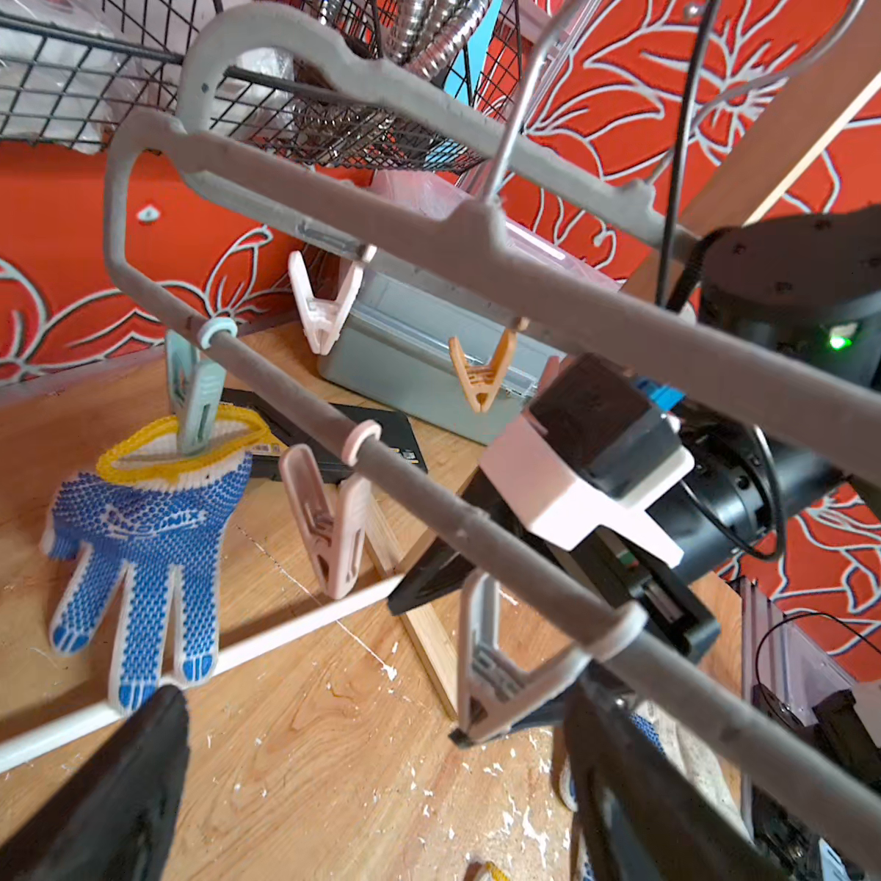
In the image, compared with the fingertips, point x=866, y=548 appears higher.
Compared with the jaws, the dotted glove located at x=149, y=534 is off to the left.
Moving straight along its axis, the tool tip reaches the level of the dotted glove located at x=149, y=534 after 16.5 cm.
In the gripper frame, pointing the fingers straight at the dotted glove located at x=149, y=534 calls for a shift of 12.9 cm to the left and 9.2 cm down.
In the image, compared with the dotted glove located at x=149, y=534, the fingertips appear lower.
